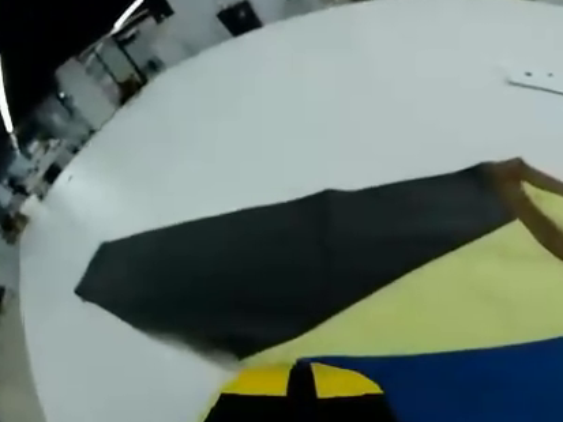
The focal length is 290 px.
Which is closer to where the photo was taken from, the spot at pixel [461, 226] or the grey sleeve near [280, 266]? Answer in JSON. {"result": "spot at pixel [461, 226]"}
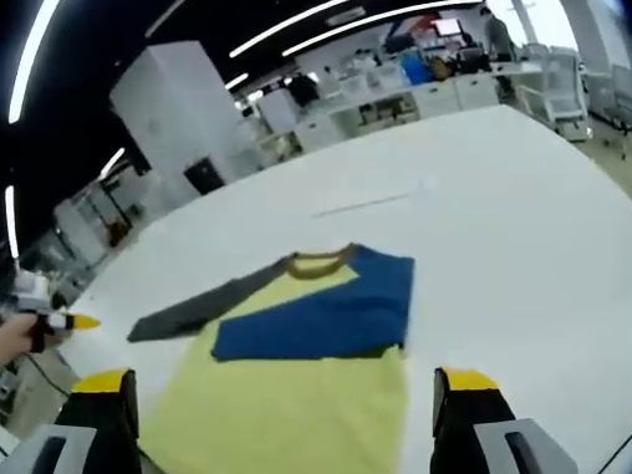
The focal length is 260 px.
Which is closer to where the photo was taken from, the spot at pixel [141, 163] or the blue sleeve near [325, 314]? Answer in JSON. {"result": "blue sleeve near [325, 314]"}
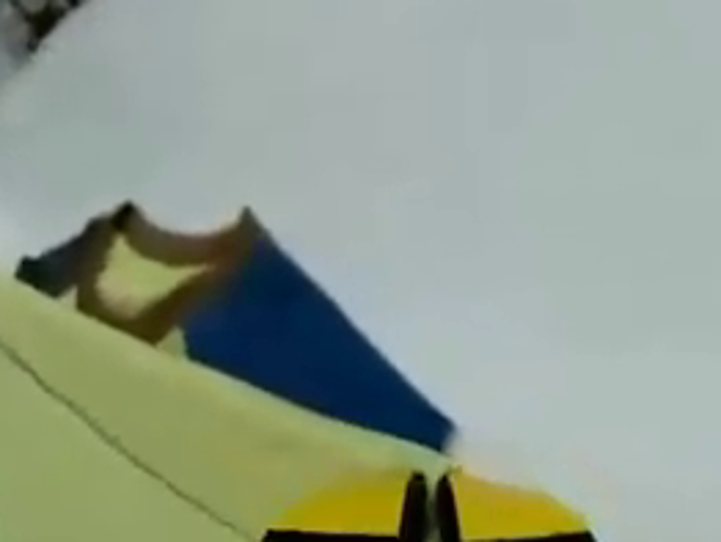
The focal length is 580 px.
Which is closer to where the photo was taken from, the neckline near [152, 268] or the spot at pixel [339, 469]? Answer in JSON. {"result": "spot at pixel [339, 469]"}
